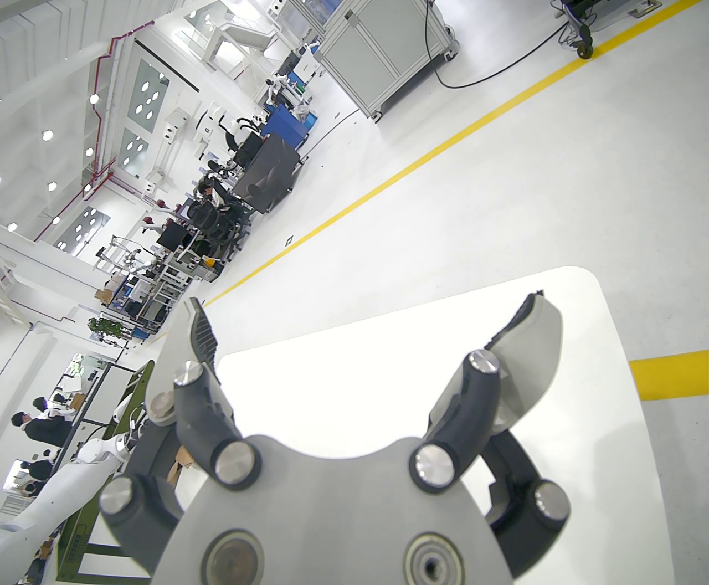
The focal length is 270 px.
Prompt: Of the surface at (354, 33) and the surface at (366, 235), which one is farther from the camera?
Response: surface at (354, 33)

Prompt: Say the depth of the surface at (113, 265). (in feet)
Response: 13.8

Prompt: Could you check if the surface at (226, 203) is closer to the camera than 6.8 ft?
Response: No

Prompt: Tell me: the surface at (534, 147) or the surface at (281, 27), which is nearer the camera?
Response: surface at (534, 147)

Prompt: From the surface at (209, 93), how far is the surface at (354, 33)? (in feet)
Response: 16.6

